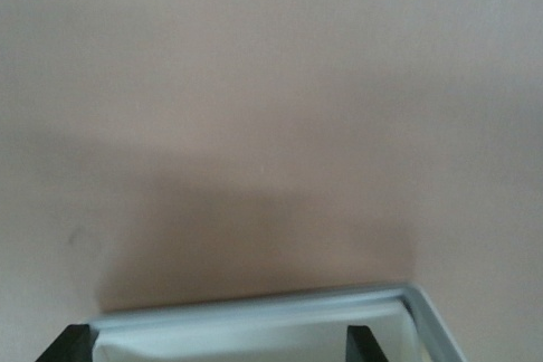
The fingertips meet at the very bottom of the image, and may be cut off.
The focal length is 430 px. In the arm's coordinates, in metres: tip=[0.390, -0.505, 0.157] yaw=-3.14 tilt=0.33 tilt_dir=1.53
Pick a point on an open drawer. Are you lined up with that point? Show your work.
Open drawer: at (254, 355)
Going straight down, the gripper lands at: (233, 180)
Error right in the image ~ 0.013 m
Error up in the image ~ -0.149 m
Image right, in the arm's axes = (cos(yaw), sin(yaw)) = (cos(-3.14), sin(-3.14)) = (-1.000, -0.002)
Image up, in the arm's axes = (-sin(yaw), cos(yaw)) = (0.002, -1.000)
Move = error right * image right + error up * image up = 0.013 * (-1.000, -0.002) + (-0.149) * (0.002, -1.000) = (-0.013, 0.149) m
New position = tip + move = (0.390, -0.505) + (-0.013, 0.149) = (0.377, -0.356) m
Length of the move = sqrt((-0.013)**2 + 0.149**2) = 0.150 m
Lined up (within 0.02 m)? 0.150 >= 0.02, so no
